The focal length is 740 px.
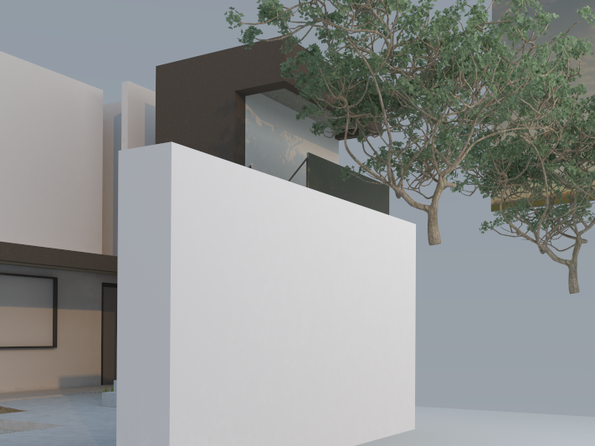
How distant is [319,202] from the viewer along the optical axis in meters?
6.69

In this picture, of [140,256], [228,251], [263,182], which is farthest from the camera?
[263,182]

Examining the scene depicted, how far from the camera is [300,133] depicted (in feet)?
47.5

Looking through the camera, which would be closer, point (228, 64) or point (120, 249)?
point (120, 249)

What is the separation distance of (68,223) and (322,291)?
8638 millimetres

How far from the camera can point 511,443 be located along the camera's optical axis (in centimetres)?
1132

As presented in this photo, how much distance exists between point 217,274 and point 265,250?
66 cm

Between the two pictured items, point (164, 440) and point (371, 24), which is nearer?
point (164, 440)

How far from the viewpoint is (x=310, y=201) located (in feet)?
21.5

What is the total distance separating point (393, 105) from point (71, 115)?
637 cm

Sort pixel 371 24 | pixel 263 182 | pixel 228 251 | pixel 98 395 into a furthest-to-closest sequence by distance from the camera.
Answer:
1. pixel 98 395
2. pixel 371 24
3. pixel 263 182
4. pixel 228 251

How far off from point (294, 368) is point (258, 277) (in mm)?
921

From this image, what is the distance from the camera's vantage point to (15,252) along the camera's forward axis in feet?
34.7

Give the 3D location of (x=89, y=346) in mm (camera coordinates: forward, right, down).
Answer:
(14098, -4004, 2359)

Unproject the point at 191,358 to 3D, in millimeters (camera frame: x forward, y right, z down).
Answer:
(5015, -732, 927)

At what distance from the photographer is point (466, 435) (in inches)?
483

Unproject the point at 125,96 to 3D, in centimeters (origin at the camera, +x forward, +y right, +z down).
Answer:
(1452, -325, -236)

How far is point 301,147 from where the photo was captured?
47.5 ft

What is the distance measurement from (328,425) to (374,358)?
1125mm

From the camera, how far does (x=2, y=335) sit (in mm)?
12466

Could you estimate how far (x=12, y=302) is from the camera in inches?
501

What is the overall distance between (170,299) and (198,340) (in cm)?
40
